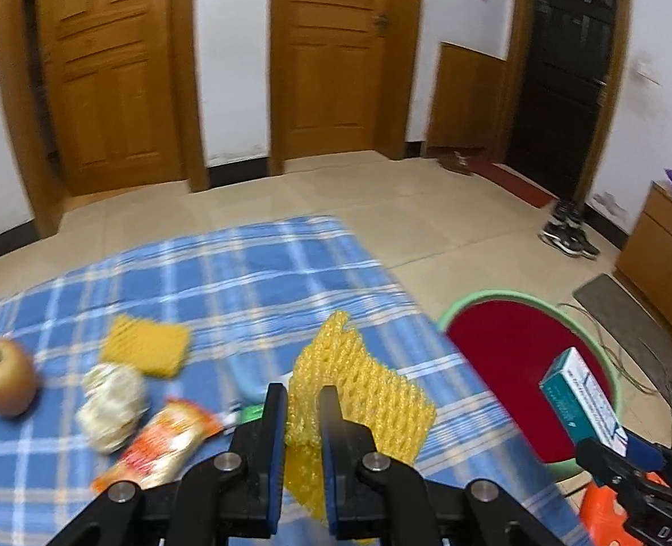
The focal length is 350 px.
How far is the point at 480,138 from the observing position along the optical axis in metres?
2.542

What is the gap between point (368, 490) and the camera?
6.7cm

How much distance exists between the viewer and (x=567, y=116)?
1962 millimetres

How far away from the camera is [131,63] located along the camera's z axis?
135.7cm

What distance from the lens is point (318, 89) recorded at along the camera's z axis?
196.1 cm

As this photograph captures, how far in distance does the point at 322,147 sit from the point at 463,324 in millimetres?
2052

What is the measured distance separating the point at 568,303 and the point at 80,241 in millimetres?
2255

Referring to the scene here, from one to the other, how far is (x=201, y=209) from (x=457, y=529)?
5.627 feet

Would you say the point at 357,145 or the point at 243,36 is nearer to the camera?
the point at 243,36

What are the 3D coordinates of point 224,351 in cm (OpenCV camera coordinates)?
(-9.7, 6.8, 28.9)

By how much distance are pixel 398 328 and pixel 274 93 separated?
5.589ft

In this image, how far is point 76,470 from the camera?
177 mm

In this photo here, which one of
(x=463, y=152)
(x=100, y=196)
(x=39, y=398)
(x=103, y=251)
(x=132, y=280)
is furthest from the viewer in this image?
(x=463, y=152)

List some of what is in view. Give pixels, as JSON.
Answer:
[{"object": "yellow foam net", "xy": [357, 383]}]

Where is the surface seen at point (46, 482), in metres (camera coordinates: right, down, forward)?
(-0.220, 0.157, 0.161)

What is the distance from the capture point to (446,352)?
1.016 ft

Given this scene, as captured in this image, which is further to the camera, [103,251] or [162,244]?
[103,251]

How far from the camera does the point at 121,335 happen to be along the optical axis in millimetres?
271
